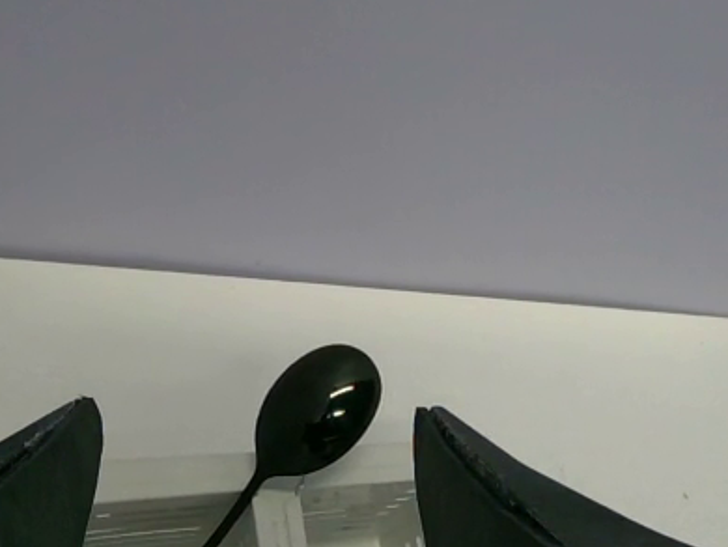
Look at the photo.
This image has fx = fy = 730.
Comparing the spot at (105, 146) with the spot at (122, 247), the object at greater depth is the spot at (122, 247).
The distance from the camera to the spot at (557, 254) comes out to 0.510 meters.
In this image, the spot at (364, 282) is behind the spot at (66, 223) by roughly 0.089 meters.
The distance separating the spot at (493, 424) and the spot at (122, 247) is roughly 0.263 meters.
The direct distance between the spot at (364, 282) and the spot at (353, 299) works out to 0.016 meters.
